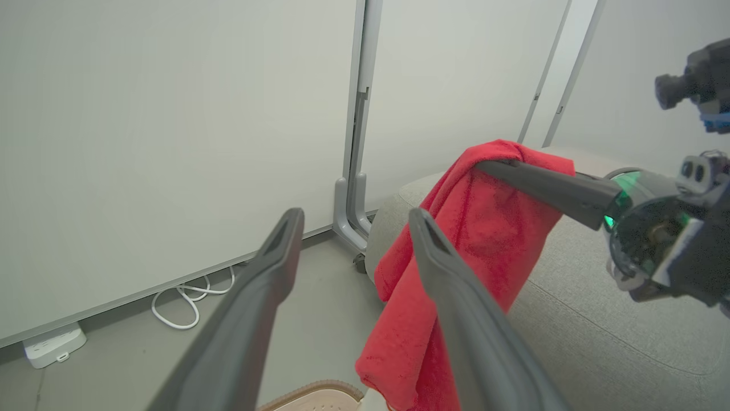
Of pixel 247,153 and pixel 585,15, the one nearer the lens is pixel 247,153.
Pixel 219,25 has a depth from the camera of 49.4 centimeters.
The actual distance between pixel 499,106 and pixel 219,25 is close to 112.2 centimeters.
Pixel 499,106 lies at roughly 121.6 centimeters from the camera.
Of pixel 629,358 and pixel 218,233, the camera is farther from pixel 218,233.
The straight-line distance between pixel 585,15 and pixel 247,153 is 146.7 centimeters.
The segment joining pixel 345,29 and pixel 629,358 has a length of 76.1 centimeters.
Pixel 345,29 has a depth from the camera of 64.9 centimeters.
